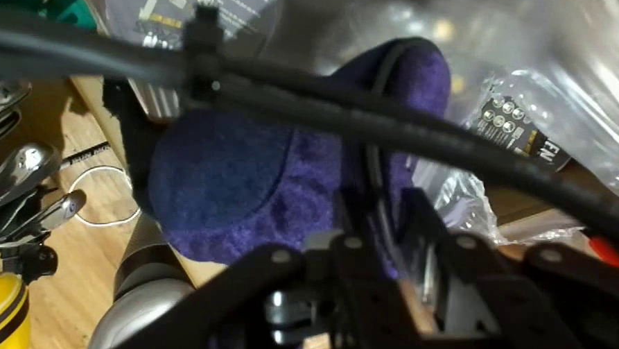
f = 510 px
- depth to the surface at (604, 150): 32.9cm
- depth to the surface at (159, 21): 29.5cm
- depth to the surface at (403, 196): 17.0cm
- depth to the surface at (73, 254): 131.1cm
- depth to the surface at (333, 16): 39.6cm
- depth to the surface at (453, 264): 12.5cm
